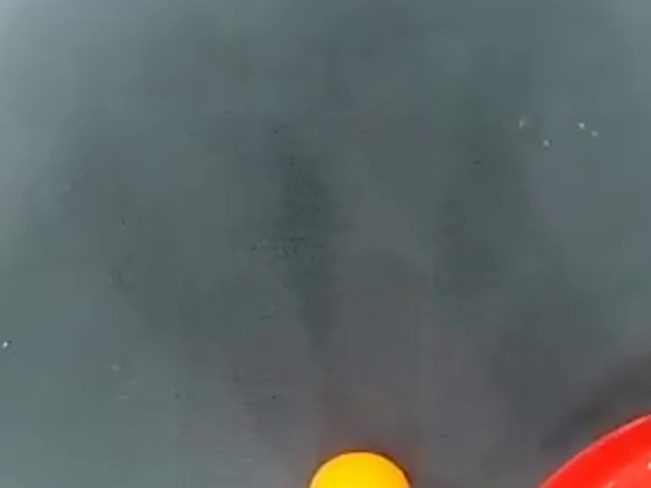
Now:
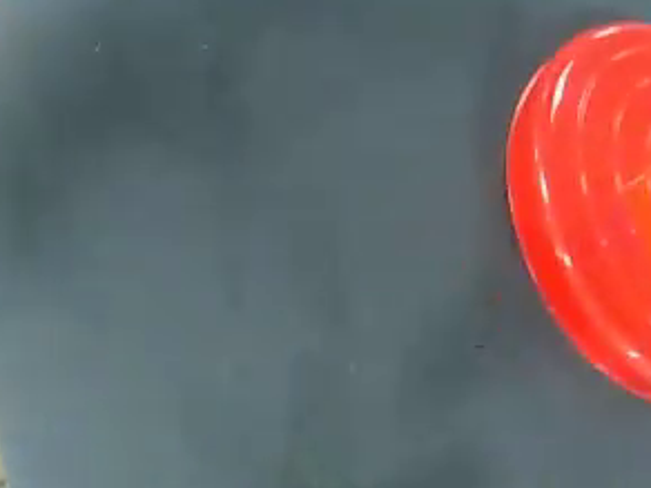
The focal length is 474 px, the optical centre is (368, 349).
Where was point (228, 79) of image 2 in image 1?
[152, 468]
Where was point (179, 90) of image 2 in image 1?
[100, 461]
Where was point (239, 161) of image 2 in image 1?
out of view
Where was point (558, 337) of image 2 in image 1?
out of view
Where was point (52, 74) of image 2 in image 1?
out of view
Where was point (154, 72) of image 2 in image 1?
[69, 420]
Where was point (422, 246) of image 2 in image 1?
out of view
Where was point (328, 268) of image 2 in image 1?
out of view
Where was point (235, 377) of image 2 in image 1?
out of view
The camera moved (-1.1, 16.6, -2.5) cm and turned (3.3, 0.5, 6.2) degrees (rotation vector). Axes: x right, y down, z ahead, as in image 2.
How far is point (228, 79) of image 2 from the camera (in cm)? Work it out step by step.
Same point in image 1: (152, 468)
Lens distortion: too large to triangulate
Depth ≈ 16.4 cm
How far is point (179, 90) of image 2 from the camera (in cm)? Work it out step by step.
Same point in image 1: (100, 461)
Lens distortion: too large to triangulate
Depth ≈ 16.4 cm
